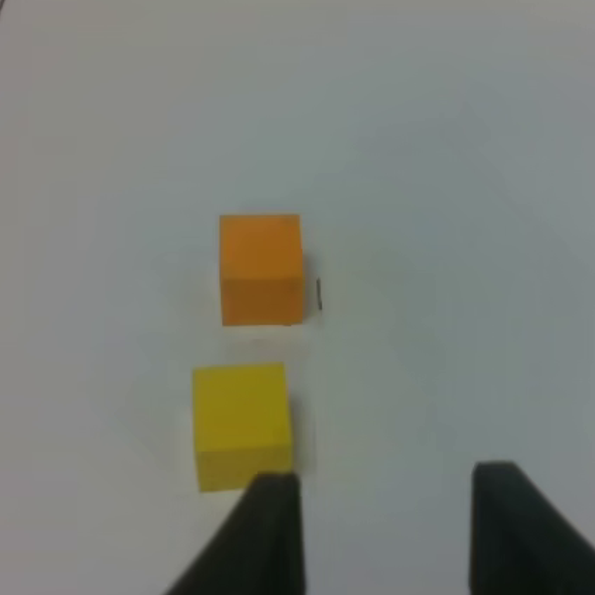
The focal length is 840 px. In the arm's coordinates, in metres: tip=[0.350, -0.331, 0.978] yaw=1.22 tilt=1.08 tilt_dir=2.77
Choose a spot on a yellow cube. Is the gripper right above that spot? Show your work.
Yellow cube: pixel (242, 425)
Going straight down, the gripper lands: below the image
Gap right in the image: about -0.040 m
Gap up in the image: about 0.129 m
Image right, in the arm's axes = (cos(yaw), sin(yaw)) = (cos(1.22), sin(1.22)) = (0.344, 0.939)
Image up, in the arm's axes = (-sin(yaw), cos(yaw)) = (-0.939, 0.344)
Move = gap right * image right + gap up * image up = -0.040 * (0.344, 0.939) + 0.129 * (-0.939, 0.344) = (-0.135, 0.007) m
Target = tip + move = (0.350, -0.331) + (-0.135, 0.007) = (0.215, -0.324) m
Distance to move = sqrt((-0.135)^2 + 0.007^2) = 0.135 m
Lined up (within 0.02 m)? 0.135 >= 0.02, so no
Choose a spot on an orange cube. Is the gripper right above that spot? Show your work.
Orange cube: pixel (260, 270)
Going straight down, the gripper lands: below the image
Gap right in the image: about -0.036 m
Gap up in the image: about 0.209 m
Image right, in the arm's axes = (cos(yaw), sin(yaw)) = (cos(1.22), sin(1.22)) = (0.344, 0.939)
Image up, in the arm's axes = (-sin(yaw), cos(yaw)) = (-0.939, 0.344)
Move = gap right * image right + gap up * image up = -0.036 * (0.344, 0.939) + 0.209 * (-0.939, 0.344) = (-0.209, 0.038) m
Target = tip + move = (0.350, -0.331) + (-0.209, 0.038) = (0.141, -0.293) m
Distance to move = sqrt((-0.209)^2 + 0.038^2) = 0.212 m
Lined up (within 0.02 m)? 0.212 >= 0.02, so no
